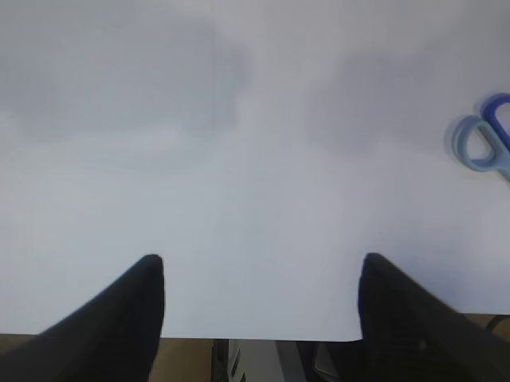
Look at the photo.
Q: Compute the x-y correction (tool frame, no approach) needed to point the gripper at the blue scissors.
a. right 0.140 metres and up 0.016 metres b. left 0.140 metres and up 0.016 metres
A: a
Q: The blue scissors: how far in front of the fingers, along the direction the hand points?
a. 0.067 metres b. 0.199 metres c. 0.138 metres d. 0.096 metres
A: c
